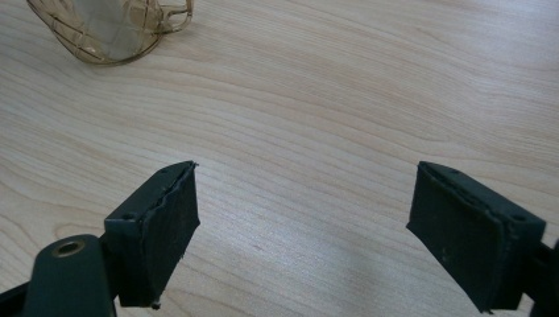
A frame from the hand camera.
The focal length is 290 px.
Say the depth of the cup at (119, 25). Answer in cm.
17.8
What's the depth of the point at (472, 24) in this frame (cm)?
21.4
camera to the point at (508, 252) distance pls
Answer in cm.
6.1
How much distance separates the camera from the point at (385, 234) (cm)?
13.7
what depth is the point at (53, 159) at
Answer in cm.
16.1
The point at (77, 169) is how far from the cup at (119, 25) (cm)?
9.2
